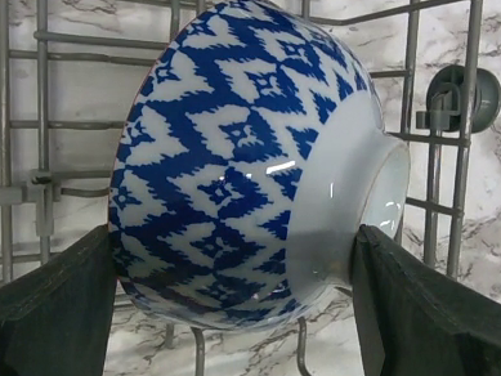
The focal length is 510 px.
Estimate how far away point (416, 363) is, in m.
0.10
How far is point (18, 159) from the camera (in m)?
0.22
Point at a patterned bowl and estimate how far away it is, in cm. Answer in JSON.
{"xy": [256, 156], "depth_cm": 12.4}
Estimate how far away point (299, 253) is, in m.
0.13
